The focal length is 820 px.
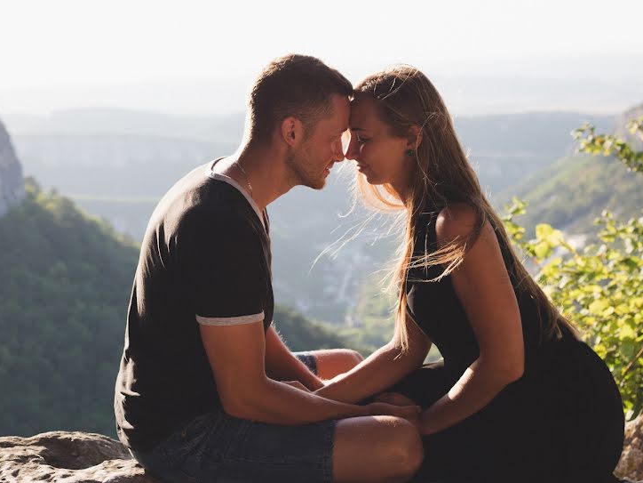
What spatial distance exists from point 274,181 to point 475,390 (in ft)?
3.43

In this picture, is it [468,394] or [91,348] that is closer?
[468,394]

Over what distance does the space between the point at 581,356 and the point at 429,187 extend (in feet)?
2.83

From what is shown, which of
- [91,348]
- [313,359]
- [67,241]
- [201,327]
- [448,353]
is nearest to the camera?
[201,327]

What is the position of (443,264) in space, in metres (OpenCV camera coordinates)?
(0.43, 0.08, 2.90)

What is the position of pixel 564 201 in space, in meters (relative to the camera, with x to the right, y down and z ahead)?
(19.28, -3.18, 65.18)

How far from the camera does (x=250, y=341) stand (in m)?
2.63

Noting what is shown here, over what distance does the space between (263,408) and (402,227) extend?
3.13 ft

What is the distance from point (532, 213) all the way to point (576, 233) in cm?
710

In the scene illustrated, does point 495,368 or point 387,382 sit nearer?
point 495,368

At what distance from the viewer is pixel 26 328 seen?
4674 cm

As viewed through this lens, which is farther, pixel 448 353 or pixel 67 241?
pixel 67 241

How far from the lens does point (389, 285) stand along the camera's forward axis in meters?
3.24

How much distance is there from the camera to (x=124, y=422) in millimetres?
2984

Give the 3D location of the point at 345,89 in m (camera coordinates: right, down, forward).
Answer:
(0.09, -0.59, 3.17)

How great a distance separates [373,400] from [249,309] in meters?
0.95

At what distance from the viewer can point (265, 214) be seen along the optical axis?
10.5 feet

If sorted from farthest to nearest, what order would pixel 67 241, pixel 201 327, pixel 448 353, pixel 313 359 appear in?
pixel 67 241, pixel 313 359, pixel 448 353, pixel 201 327

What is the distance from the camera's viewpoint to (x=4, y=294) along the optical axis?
49142 mm

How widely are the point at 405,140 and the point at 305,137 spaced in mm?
397

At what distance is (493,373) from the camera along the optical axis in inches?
113

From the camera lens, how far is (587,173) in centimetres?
6796

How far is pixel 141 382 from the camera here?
286 cm
